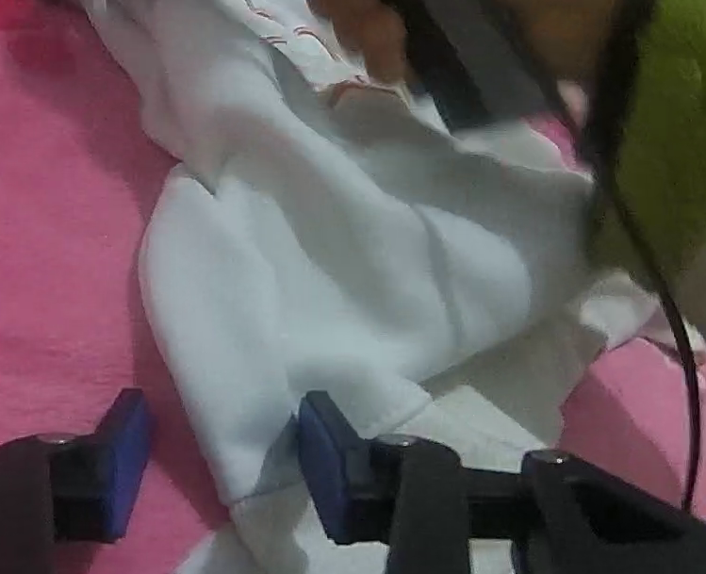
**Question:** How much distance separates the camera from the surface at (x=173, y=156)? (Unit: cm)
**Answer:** 24.1 cm

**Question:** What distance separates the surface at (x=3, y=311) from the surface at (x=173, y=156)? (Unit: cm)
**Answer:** 10.5 cm

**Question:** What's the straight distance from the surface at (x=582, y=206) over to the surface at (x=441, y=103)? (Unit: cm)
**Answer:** 5.9 cm

